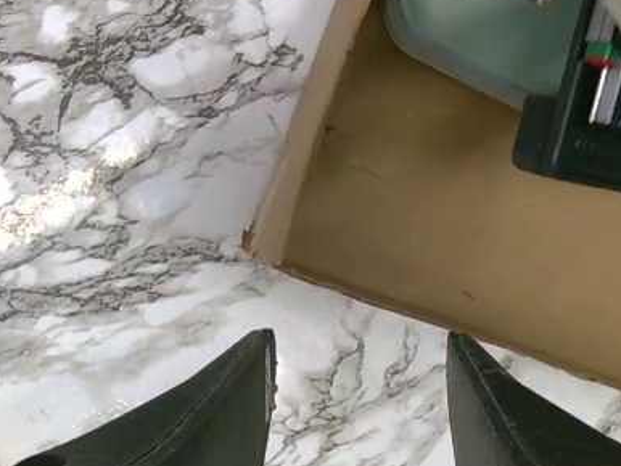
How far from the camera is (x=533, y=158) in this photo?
17.1 centimetres

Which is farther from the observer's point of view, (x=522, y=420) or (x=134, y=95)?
(x=134, y=95)

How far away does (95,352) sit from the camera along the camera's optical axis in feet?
0.883

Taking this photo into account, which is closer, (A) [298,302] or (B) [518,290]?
(A) [298,302]

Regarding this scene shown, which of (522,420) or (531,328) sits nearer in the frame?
(522,420)

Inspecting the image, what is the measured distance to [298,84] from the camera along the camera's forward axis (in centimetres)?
27.9

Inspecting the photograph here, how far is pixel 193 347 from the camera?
0.278 metres

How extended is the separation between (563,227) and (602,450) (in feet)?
0.852

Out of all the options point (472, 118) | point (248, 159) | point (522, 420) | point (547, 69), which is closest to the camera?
point (522, 420)

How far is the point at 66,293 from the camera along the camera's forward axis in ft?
0.869

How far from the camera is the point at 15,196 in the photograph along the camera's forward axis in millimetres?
258

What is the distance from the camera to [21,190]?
259mm

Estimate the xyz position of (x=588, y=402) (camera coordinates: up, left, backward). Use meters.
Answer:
(-0.093, -0.153, -0.328)

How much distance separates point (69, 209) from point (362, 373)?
0.477 feet

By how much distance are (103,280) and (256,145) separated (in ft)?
0.276

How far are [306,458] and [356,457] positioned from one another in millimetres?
25

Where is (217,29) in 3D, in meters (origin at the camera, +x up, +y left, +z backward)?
(0.084, 0.037, -0.270)

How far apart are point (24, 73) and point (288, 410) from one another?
0.578 ft

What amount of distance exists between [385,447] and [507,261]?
0.364 feet

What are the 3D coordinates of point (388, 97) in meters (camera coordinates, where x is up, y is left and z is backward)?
(0.061, -0.036, -0.286)

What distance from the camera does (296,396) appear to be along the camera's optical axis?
0.290 m

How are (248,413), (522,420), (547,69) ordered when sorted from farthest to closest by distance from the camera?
(547,69), (248,413), (522,420)

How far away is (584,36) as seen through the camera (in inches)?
6.17
